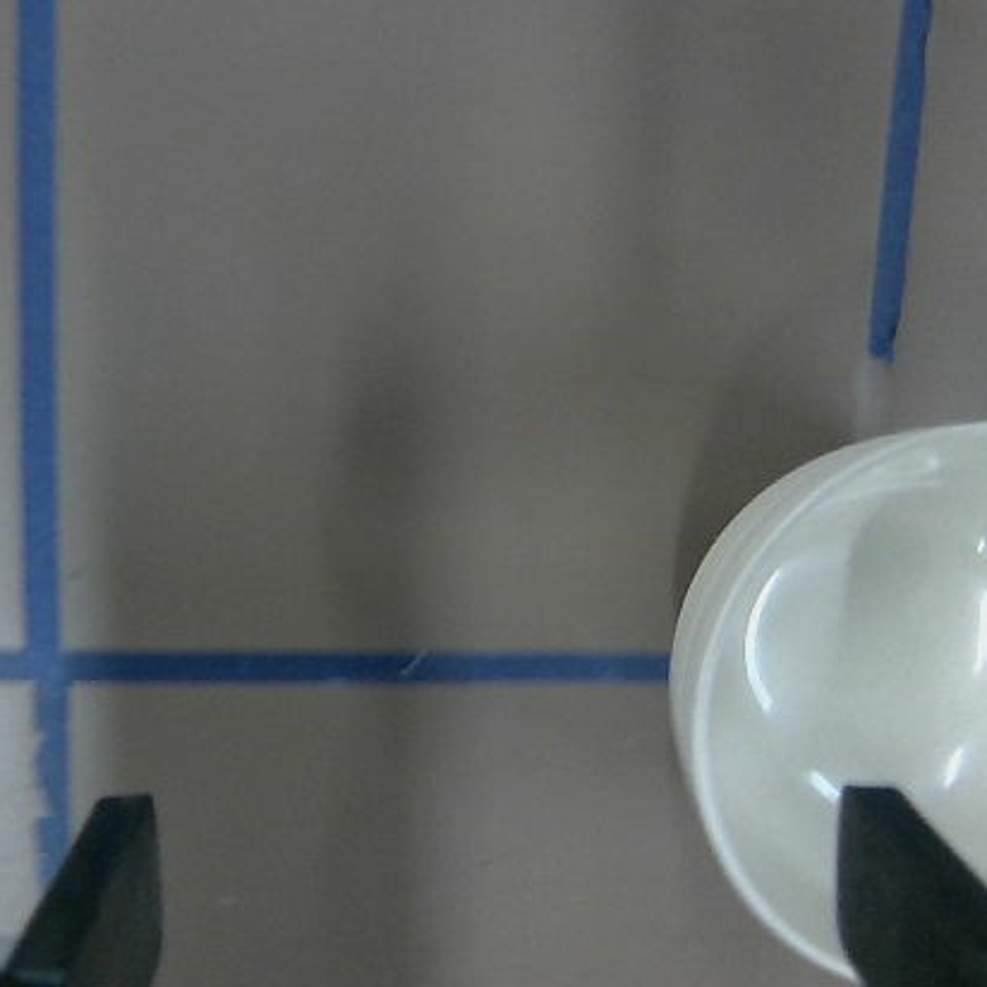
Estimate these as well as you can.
jaw tips to the bowl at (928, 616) forward along the approach axis ... 18 cm.
lateral move to align with the bowl ... Right by 15 cm.
